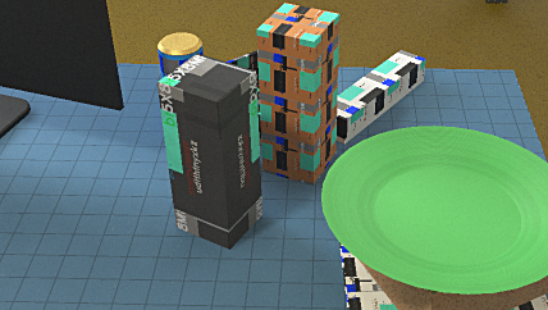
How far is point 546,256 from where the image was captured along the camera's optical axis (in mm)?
671

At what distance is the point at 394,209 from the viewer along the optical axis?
74.6 cm

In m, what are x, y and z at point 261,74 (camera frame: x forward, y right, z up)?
(0.856, -0.013, 0.089)

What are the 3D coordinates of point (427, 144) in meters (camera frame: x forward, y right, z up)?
(0.814, 0.163, 0.012)

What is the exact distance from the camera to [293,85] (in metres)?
0.844

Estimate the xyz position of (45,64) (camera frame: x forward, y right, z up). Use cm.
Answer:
(89.2, -26.0, 10.3)

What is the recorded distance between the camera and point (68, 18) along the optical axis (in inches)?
33.03

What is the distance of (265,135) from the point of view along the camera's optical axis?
2.967 feet

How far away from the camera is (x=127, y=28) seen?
2.847 meters

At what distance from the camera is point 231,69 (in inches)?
30.12

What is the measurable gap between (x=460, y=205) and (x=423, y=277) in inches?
4.72

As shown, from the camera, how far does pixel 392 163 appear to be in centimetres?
79.7

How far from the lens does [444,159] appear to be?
0.802 metres
